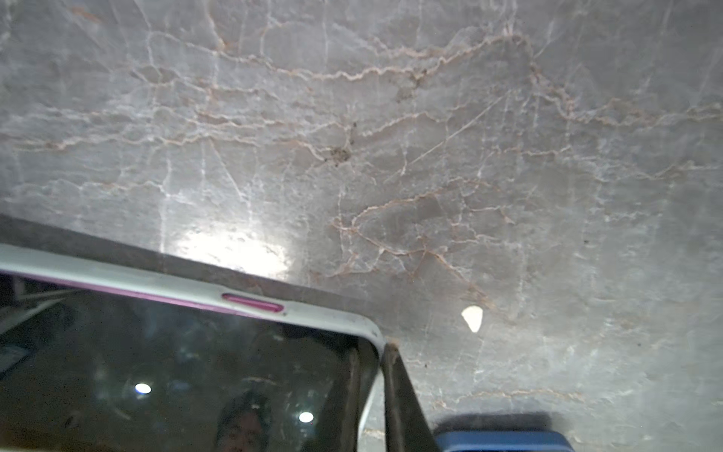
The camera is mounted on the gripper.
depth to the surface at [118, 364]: 9.2cm
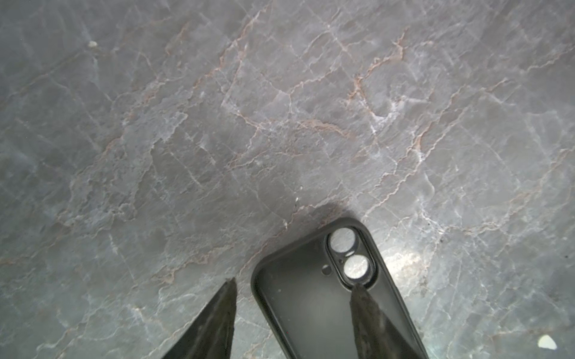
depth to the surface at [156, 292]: 12.3cm
